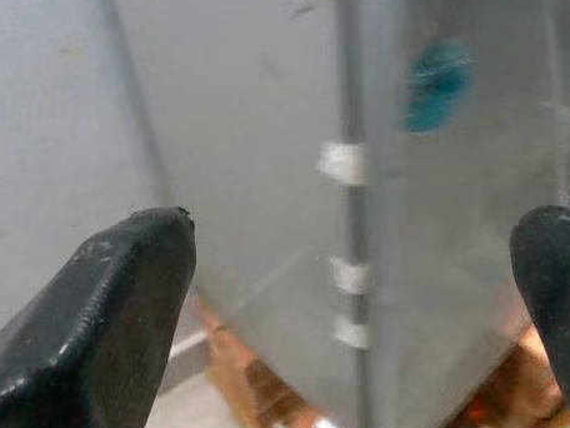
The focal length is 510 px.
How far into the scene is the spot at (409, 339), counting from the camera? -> about 493 mm
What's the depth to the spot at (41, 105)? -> about 678 mm
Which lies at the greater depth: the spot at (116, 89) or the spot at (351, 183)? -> the spot at (116, 89)
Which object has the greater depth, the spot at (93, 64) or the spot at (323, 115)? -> the spot at (93, 64)
